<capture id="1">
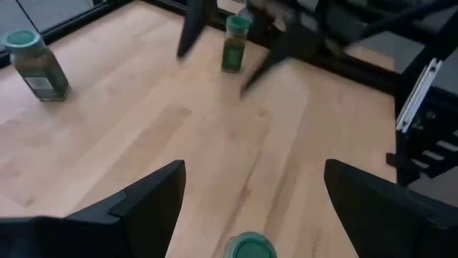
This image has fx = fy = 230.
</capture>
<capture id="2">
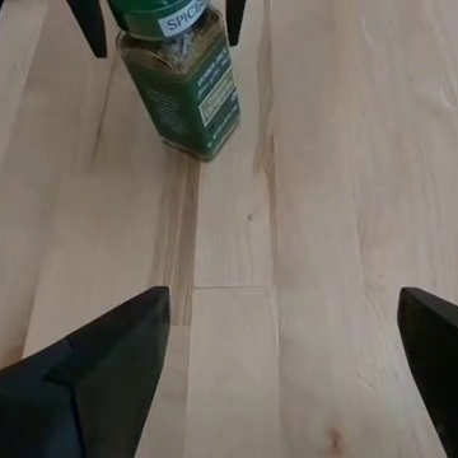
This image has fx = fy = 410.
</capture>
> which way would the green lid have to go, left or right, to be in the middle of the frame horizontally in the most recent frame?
Right
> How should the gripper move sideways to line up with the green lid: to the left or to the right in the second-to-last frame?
Left
